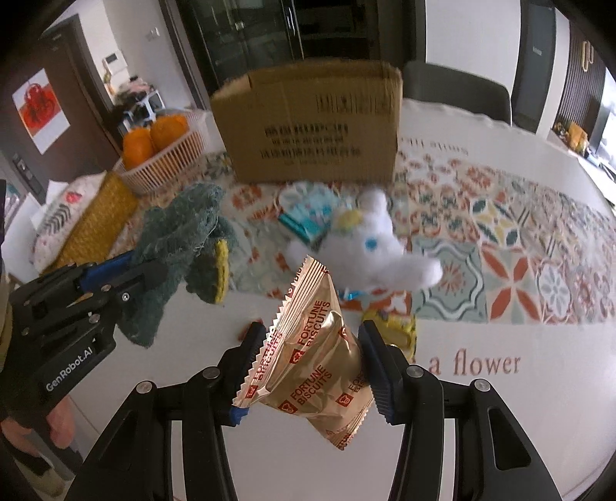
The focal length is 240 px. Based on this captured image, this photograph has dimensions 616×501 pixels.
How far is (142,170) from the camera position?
0.351 meters

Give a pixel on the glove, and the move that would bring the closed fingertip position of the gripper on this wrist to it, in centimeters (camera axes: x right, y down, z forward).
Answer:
(181, 238), offset (-7.8, -5.2, -0.4)

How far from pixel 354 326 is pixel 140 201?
1.629 ft

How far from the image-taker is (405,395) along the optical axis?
0.223 ft

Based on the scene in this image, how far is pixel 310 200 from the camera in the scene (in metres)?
0.278

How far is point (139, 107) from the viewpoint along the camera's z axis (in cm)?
114.5

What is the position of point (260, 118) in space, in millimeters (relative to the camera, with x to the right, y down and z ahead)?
(-62, -179, 244)

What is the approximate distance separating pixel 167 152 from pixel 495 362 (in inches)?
23.37

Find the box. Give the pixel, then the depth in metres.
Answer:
(312, 123), 0.246 metres

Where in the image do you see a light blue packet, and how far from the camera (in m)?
[312, 212], 0.266 m

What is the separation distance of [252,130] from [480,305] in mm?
342

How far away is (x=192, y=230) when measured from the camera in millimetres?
124

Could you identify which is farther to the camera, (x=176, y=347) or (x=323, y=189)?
(x=323, y=189)

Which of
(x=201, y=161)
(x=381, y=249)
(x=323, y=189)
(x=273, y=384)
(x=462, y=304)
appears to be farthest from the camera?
(x=201, y=161)

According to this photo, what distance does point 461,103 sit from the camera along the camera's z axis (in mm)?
472

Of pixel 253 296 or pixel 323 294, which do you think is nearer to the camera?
pixel 323 294

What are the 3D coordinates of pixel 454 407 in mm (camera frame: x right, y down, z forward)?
(51, 51, 62)

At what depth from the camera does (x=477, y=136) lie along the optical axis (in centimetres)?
38.2

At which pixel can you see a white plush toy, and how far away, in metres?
(369, 246), 0.190 metres

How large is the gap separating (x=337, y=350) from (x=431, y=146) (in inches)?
16.94

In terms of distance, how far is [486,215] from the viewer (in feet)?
0.878

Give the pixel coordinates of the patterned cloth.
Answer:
(520, 246)
